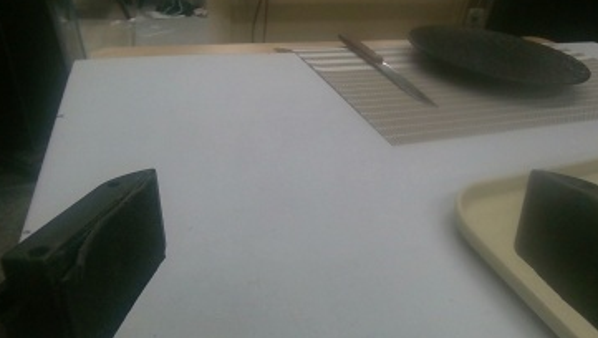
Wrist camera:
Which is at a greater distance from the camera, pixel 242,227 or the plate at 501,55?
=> plate at 501,55
